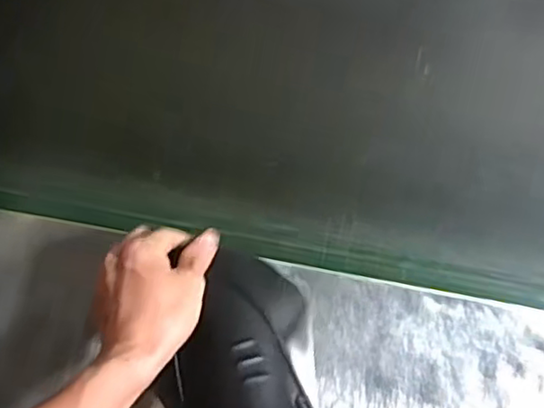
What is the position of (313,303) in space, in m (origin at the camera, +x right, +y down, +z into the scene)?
(0.036, 0.088, 0.571)

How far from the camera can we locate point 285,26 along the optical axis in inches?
27.84

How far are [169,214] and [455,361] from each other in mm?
293

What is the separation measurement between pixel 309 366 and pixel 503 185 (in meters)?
0.299

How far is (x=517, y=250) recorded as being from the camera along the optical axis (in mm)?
658

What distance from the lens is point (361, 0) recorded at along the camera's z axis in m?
0.728

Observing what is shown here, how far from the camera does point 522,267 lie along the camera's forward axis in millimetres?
649

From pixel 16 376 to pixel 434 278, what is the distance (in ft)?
1.303

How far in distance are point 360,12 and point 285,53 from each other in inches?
3.91

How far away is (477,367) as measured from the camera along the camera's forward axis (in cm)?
58.4

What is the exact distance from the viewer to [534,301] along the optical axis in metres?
0.629

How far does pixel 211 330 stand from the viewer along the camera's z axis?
0.505m

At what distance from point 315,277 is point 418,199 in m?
0.163

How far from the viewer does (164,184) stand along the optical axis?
61.9cm

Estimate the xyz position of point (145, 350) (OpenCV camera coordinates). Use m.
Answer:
(-0.086, 0.100, 0.435)

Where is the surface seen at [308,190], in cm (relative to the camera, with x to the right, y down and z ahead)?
(3.5, -1.3, 64.8)

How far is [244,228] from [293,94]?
6.23 inches

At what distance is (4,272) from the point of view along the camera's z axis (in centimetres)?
56.4
